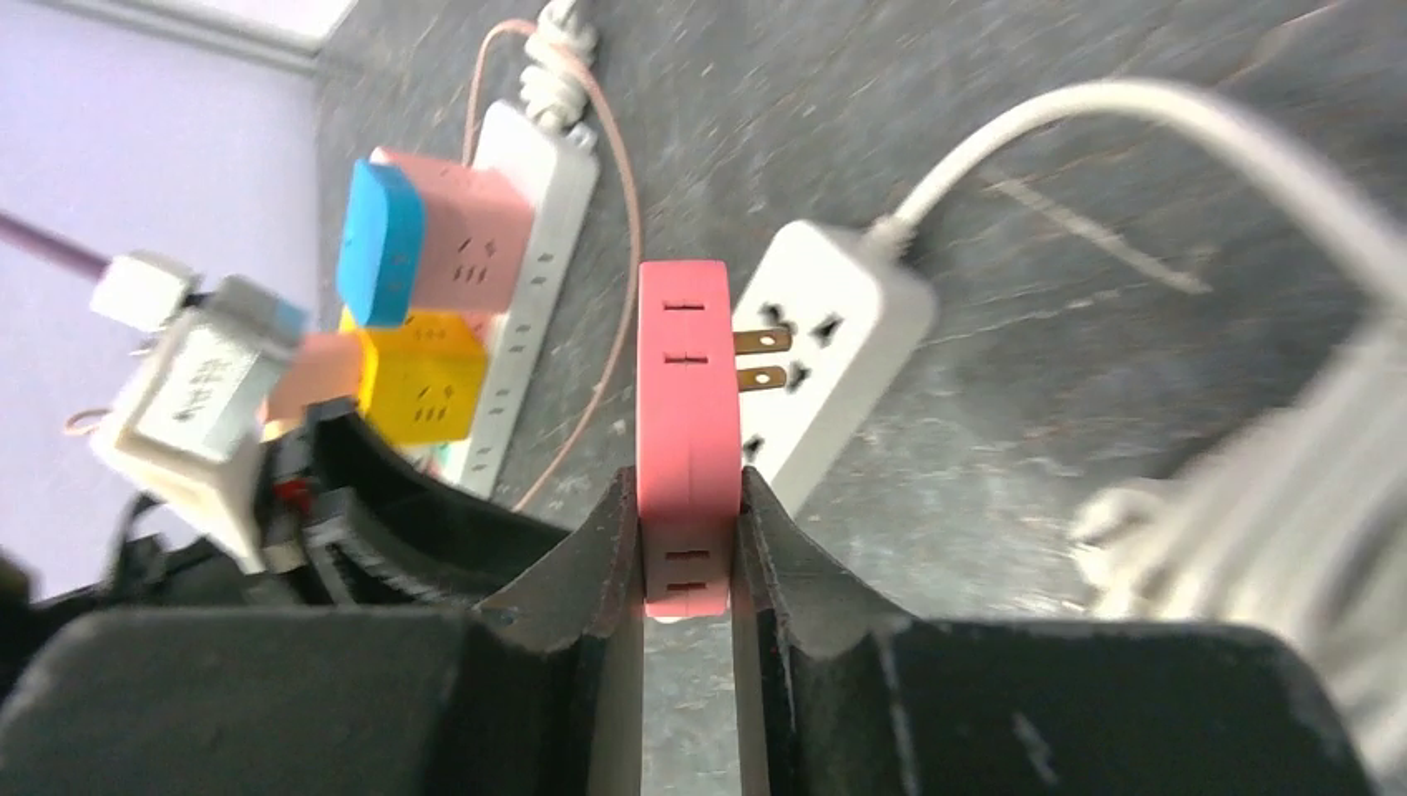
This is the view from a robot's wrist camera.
What displacement of the white socket strip located at 827,349, in camera-frame left/right, up/down and forward/back, would make it coincide with the pink plug located at 684,431?
(A) 4.1 centimetres left, 2.1 centimetres up and 10.5 centimetres back (B) 4.1 centimetres right, 2.1 centimetres down and 10.5 centimetres back (C) 4.1 centimetres right, 2.1 centimetres up and 10.5 centimetres back (D) 4.1 centimetres left, 2.1 centimetres down and 10.5 centimetres back
D
Hey, quick question: would the pink plug be too wide for the gripper if the fingers open to 3 centimetres?
(A) No (B) Yes
A
